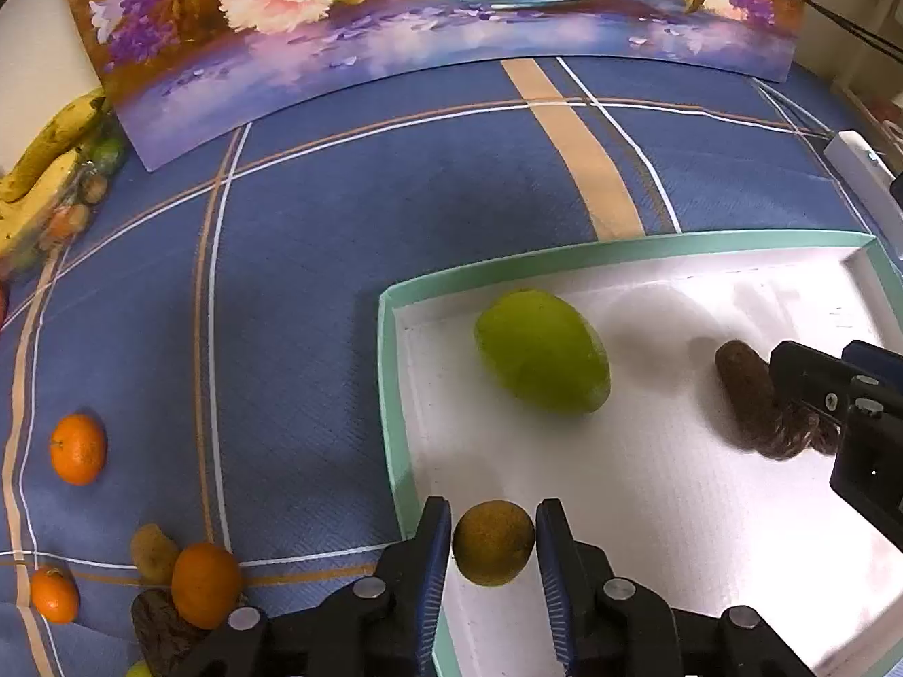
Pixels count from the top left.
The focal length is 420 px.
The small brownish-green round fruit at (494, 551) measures 2cm across.
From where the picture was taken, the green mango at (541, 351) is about 13cm away.
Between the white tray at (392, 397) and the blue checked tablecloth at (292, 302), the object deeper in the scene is the blue checked tablecloth.
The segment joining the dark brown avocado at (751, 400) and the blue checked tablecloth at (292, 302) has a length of 20cm.
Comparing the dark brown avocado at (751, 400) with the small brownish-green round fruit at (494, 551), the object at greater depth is the dark brown avocado.
